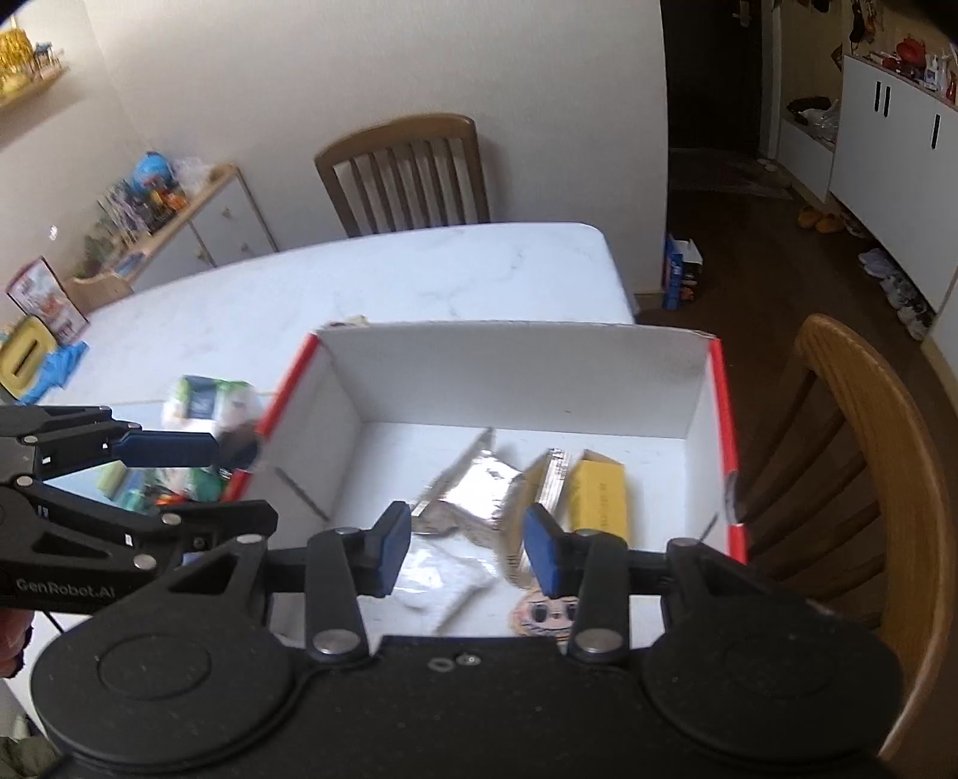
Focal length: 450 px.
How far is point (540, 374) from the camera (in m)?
0.306
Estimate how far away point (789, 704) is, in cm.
3.6
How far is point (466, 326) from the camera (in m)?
0.288
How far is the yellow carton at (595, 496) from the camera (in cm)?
29.2
